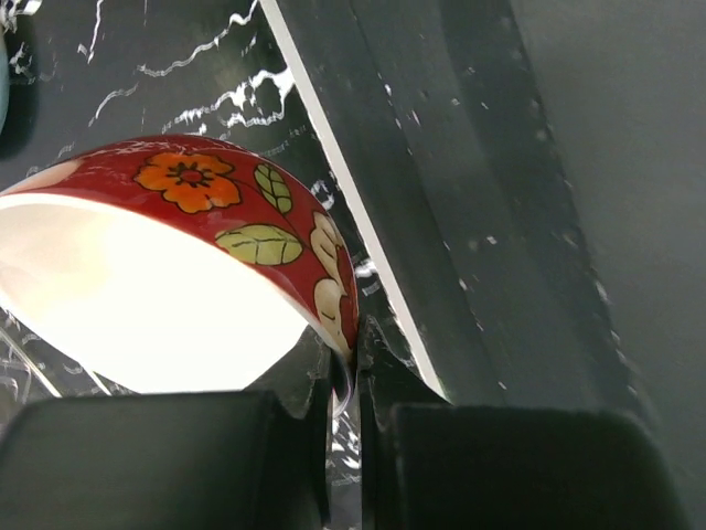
Prompt: Say the depth of the bowl at [233, 211].
[1] 10 centimetres
[2] 2 centimetres
[3] 22 centimetres
[4] 5 centimetres
Response: [1] 10 centimetres

Prompt: How far is the dark rail at [463, 221] from the spot at pixel [440, 251]? A rough figure will do.
Response: 2 centimetres

Prompt: what's the real distance the spot at pixel [103, 347] to the bowl at [233, 211]
[1] 10 centimetres
[2] 21 centimetres
[3] 5 centimetres
[4] 2 centimetres
Response: [1] 10 centimetres

Prompt: does the camera sit more than 9.2 centimetres from the dark rail at [463, 221]
[1] Yes
[2] No
Response: [1] Yes

Prompt: If I'm looking through this camera, how far away is the spot at pixel [429, 46]?
[1] 36 centimetres
[2] 18 centimetres
Response: [2] 18 centimetres

Prompt: Which lies at the greater depth: the spot at pixel [118, 232] or the spot at pixel [440, 251]?
[1] the spot at pixel [118, 232]
[2] the spot at pixel [440, 251]
Response: [2] the spot at pixel [440, 251]

Prompt: What's the depth of the spot at pixel [141, 202] in this frame?
[1] 17 centimetres
[2] 5 centimetres
[3] 9 centimetres
Response: [3] 9 centimetres

